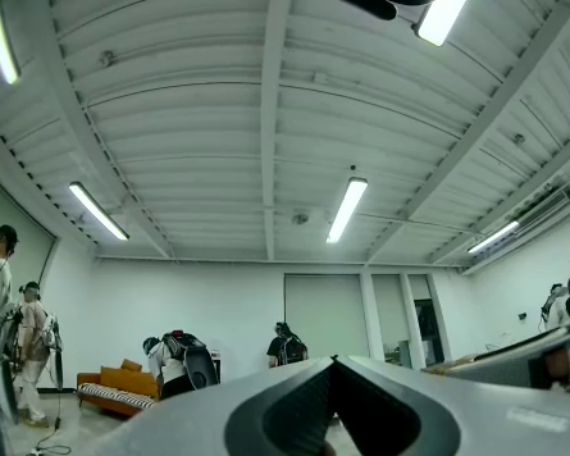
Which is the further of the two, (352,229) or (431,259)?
(431,259)

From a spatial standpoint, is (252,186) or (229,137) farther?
(252,186)

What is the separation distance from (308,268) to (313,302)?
0.726 m

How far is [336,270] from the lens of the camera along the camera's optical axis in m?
3.882

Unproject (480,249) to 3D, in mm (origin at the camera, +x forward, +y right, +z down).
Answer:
(3140, 4626, 302)

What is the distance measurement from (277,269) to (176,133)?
2861 millimetres

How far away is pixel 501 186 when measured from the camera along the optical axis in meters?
1.831

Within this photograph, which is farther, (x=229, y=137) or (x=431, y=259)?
(x=431, y=259)

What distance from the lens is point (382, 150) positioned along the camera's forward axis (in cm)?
189.4

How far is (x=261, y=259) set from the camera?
12.229 ft

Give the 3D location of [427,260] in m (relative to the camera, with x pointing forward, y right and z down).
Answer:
(3.686, 3.306, 0.673)

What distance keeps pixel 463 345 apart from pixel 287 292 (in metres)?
4.312

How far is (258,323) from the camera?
327.5 centimetres

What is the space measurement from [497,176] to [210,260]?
520.1 centimetres

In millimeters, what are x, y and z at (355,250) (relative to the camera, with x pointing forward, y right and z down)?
(3696, 1416, 432)

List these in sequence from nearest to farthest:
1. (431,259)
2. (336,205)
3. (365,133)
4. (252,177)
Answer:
(365,133)
(252,177)
(336,205)
(431,259)

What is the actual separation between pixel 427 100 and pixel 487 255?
14.014ft

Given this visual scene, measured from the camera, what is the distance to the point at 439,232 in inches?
115.82

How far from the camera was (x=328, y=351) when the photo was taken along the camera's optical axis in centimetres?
306.7

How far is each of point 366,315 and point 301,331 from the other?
137.4cm

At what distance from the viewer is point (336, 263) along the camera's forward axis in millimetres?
3705

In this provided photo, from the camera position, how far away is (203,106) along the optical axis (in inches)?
65.80

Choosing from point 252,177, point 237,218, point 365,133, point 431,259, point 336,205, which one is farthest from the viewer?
point 431,259
